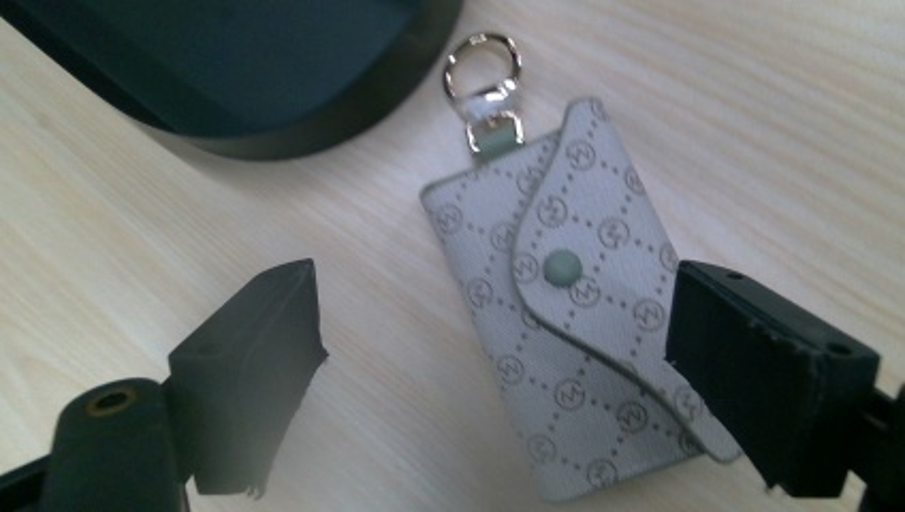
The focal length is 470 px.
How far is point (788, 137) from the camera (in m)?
0.148
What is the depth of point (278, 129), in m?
0.144
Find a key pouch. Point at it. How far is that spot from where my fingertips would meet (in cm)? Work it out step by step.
Where the fingertips would meet: at (488, 282), depth ≈ 11.2 cm
Key pouch: at (558, 248), depth ≈ 13.0 cm
Forward = object depth - fingertip depth = 13.0 - 11.2 = 1.8 cm
Right of the fingertips ≈ 2.1 cm
Down from the fingertips ≈ -0.8 cm
Straight-line distance = sqrt(forward^2 + right^2 + down^2) = sqrt(1.8^2 + 2.1^2 + (-0.8)^2) = 2.9 cm
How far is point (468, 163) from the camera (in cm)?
16.4
